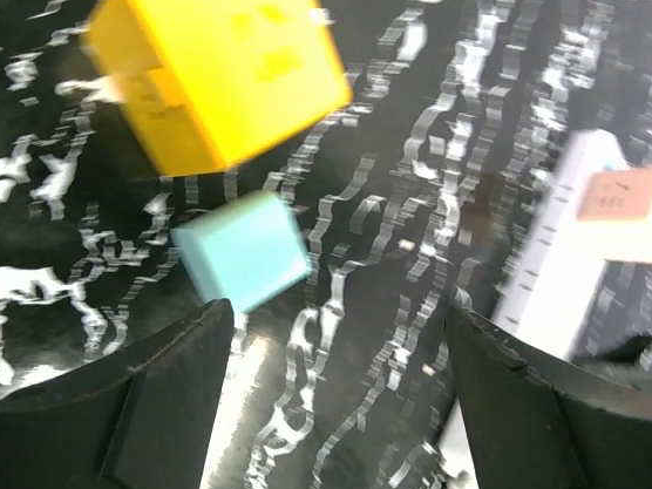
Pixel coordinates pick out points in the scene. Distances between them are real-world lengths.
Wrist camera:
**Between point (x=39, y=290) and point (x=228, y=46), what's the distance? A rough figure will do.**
approximately 11 centimetres

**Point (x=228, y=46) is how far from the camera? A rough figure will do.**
approximately 14 centimetres

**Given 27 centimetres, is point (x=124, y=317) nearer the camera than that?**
yes

